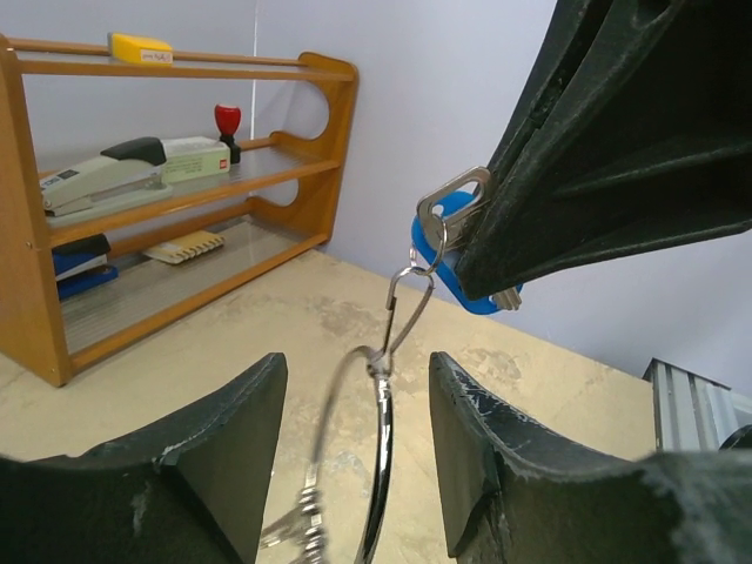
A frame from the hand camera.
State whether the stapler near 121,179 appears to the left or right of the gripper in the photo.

left

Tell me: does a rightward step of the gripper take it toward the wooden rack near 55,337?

no

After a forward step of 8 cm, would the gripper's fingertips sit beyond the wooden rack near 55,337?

no

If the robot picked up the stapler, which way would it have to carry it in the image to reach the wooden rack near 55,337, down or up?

down

